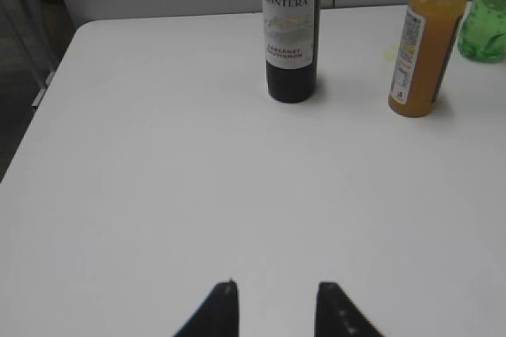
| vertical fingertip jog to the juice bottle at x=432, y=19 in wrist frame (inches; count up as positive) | 3 |
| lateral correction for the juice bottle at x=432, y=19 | right |
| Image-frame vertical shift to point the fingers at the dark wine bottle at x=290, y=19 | up |
